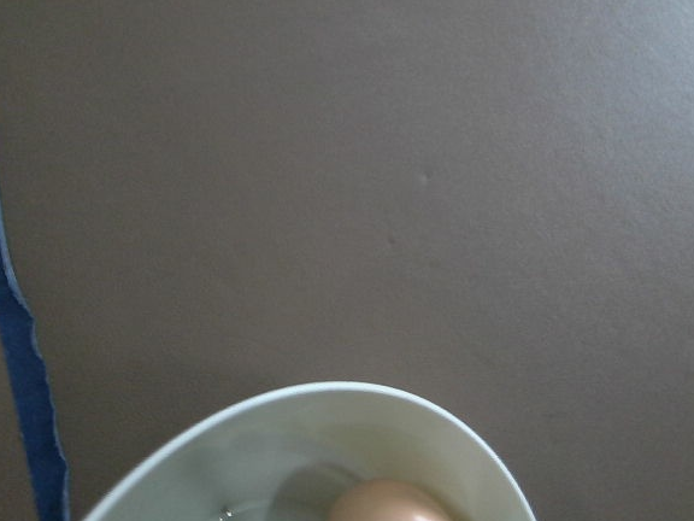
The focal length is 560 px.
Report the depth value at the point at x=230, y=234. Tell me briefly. Close to 18.6 cm.
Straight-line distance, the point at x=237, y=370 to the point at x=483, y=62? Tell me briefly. About 15.2 cm.
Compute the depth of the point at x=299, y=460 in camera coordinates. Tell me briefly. Its depth is about 17.2 cm.
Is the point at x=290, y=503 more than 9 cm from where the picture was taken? Yes
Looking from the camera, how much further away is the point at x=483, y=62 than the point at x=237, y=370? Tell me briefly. Something like 4.8 cm.
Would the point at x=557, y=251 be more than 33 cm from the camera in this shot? No
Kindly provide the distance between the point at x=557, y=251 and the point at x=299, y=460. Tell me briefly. I get 11.8 cm.
